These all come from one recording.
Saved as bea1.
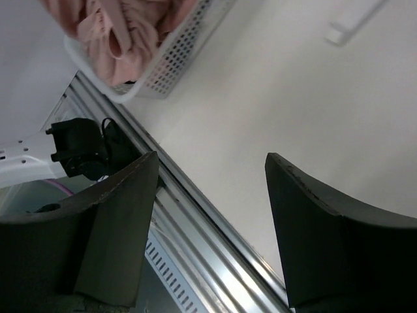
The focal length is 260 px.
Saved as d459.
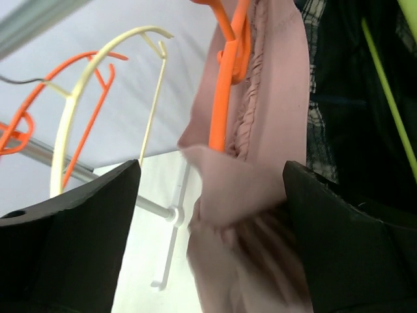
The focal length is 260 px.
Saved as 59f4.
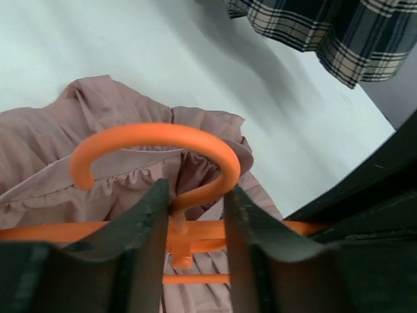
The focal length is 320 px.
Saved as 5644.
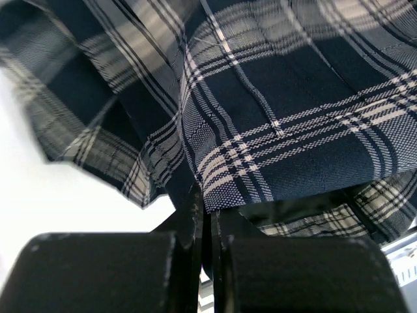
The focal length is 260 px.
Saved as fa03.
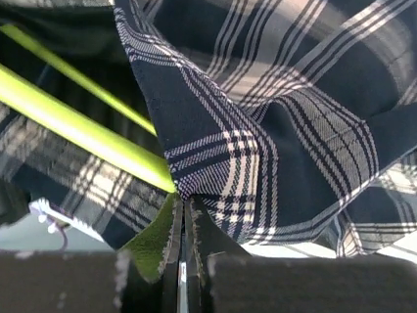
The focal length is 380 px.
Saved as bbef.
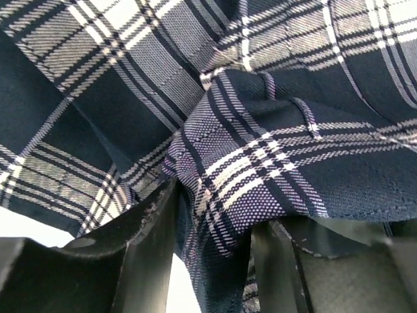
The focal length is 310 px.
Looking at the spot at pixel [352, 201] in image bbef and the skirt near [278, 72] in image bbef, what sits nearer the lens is the spot at pixel [352, 201] in image bbef.
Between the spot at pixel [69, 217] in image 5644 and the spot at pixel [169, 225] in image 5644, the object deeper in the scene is the spot at pixel [69, 217] in image 5644.
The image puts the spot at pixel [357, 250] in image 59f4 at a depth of 3 cm.
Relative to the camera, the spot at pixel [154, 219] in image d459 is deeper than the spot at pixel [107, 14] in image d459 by 38 cm.
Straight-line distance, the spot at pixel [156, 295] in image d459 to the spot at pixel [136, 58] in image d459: 56 cm.
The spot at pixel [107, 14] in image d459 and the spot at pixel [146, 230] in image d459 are 59 cm apart.
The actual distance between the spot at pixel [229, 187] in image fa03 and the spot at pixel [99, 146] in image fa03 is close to 6 cm.
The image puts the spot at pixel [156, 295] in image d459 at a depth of 64 cm.
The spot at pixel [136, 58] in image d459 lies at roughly 48 cm from the camera.
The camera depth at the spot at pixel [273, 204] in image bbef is 10 cm.
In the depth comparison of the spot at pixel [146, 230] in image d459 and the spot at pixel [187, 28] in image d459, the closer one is the spot at pixel [187, 28] in image d459.
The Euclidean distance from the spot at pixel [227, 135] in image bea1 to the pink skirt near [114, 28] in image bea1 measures 23 cm.
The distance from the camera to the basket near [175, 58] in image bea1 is 45 cm.
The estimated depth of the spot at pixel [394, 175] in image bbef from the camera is 11 cm.
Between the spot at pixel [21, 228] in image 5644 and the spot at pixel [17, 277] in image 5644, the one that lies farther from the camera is the spot at pixel [21, 228] in image 5644.
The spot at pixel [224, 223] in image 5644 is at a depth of 9 cm.
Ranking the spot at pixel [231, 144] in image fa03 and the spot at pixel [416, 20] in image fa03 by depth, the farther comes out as the spot at pixel [416, 20] in image fa03.
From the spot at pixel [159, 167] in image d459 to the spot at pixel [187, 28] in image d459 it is 45 cm.
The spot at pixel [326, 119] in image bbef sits 14 cm from the camera.
